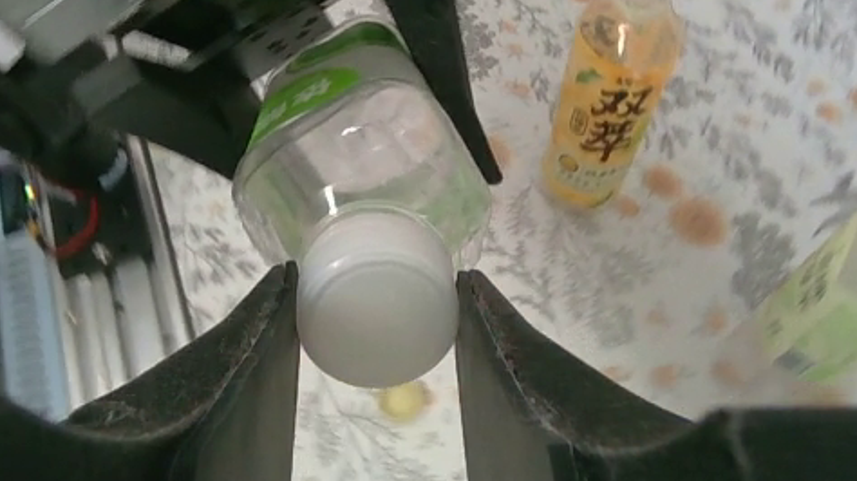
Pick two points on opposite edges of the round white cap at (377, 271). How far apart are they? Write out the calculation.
True size ≈ 3.7 cm
Edges: (377, 207), (377, 387)
Size in the image = 387 − 207 = 180 px
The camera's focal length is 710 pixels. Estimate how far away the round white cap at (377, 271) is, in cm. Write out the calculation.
Depth = focal length × true size ÷ size in the image = 710 × 3.7 ÷ 180 = 14.6 cm
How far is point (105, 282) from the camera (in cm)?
53.9
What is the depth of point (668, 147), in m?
0.575
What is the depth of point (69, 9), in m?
0.131
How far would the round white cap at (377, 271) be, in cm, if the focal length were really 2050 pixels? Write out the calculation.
Depth = focal length × true size ÷ size in the image = 2050 × 3.7 ÷ 180 = 42.1 cm
